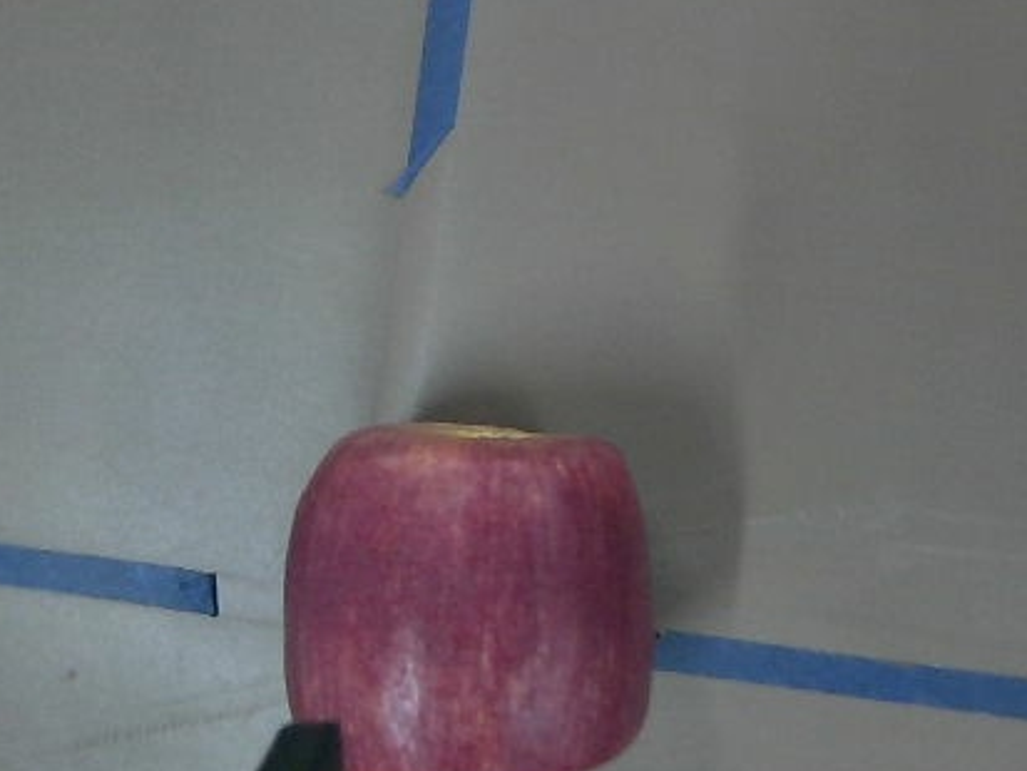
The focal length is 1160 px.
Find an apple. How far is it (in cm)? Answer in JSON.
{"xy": [466, 560], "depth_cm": 21.6}
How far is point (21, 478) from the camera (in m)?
0.277
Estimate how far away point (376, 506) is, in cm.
22.1
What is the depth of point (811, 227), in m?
0.273
